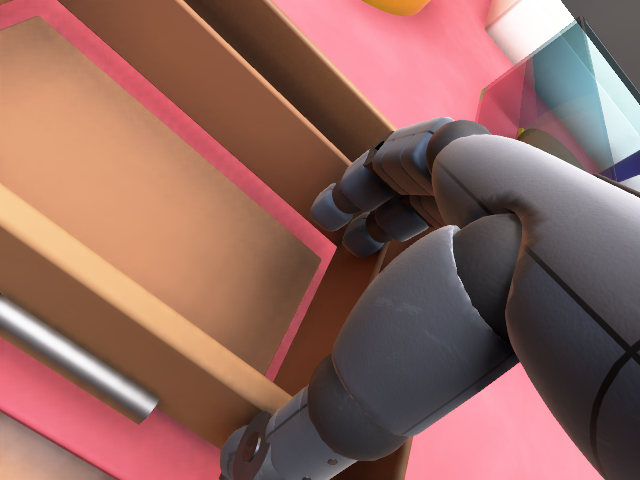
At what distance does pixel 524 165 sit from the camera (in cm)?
7.9

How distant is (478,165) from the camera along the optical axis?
87 millimetres

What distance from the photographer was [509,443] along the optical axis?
28.1cm

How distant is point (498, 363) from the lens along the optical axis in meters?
0.071

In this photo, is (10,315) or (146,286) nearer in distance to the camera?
(10,315)

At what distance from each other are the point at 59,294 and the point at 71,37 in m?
0.160

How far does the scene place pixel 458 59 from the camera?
0.522 meters

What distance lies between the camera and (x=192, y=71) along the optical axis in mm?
186

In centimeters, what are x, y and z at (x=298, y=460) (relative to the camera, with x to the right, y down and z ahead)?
(-0.5, 4.7, 9.1)

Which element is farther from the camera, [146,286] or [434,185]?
[146,286]

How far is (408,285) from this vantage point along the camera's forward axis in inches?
2.92

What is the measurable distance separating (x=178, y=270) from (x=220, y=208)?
0.136 ft

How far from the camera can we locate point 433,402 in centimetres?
7.5

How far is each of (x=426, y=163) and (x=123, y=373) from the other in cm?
10.9

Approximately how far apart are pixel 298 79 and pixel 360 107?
1.20 inches

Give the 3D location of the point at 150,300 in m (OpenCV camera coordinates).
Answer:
(-0.041, 0.015, 0.104)

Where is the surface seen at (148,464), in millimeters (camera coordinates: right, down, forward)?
(-61, 80, 154)

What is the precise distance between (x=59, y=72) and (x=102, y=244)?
8.4 cm

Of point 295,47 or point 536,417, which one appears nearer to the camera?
point 295,47

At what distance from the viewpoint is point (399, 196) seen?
16.2 cm

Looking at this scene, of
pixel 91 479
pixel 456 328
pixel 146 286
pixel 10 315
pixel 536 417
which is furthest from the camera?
pixel 536 417

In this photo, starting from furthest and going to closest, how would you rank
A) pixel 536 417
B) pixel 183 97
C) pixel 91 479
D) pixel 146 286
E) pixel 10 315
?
pixel 536 417, pixel 183 97, pixel 146 286, pixel 91 479, pixel 10 315

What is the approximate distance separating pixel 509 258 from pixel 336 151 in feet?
0.427
